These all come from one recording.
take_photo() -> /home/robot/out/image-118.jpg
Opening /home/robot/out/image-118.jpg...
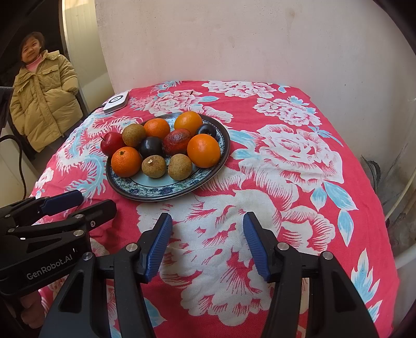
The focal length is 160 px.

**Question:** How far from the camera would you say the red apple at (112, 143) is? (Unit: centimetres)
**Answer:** 15.4

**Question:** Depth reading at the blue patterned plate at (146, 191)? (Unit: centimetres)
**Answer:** 14.5

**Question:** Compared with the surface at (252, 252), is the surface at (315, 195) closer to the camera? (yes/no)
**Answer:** no

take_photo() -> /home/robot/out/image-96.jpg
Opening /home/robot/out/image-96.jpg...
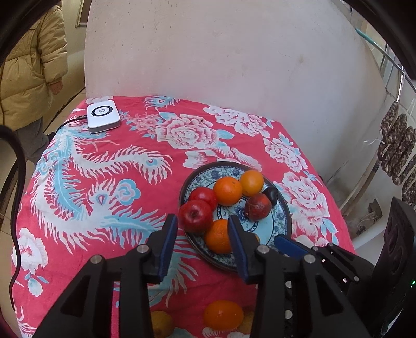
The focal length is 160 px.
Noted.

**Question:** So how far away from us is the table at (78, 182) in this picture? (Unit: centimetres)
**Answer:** 15.6

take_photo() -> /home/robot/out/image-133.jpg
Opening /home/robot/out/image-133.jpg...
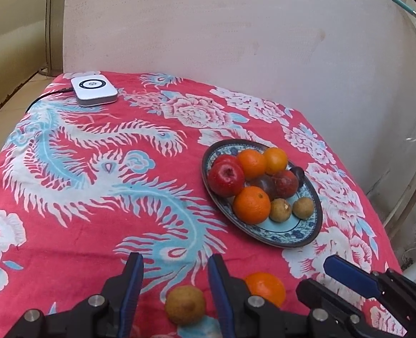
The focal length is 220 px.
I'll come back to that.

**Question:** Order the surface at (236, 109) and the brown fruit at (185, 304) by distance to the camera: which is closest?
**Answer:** brown fruit at (185, 304)

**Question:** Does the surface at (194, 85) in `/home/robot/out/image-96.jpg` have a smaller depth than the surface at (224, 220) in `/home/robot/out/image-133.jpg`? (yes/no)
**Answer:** no

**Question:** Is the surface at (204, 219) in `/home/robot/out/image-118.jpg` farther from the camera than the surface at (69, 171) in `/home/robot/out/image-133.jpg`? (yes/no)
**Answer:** no

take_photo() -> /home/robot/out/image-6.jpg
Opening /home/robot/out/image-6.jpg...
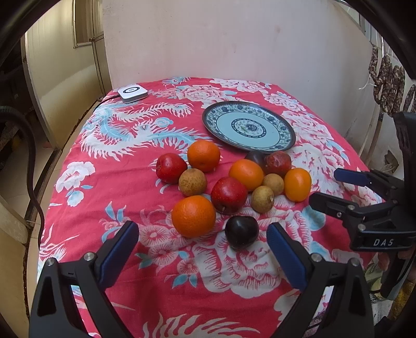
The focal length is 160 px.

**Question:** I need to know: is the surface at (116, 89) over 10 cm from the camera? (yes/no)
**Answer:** yes

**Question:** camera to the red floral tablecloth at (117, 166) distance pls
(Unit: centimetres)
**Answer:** 17.7

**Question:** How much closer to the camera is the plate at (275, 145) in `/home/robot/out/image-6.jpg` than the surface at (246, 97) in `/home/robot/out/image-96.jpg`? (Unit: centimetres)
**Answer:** 16.5

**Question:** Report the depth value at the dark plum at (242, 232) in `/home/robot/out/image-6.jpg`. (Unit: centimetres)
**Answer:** 10.8

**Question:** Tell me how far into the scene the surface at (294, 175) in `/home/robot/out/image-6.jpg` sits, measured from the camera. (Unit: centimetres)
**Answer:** 14.2

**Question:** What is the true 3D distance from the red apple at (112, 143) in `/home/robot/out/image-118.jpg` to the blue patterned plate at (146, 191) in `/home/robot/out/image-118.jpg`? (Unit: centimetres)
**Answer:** 7.0

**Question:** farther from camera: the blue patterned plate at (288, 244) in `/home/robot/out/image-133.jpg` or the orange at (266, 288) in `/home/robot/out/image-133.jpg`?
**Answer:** blue patterned plate

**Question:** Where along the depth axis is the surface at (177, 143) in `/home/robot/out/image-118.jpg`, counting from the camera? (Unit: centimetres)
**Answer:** 15.7

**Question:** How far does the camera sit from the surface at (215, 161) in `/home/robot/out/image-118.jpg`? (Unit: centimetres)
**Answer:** 14.7

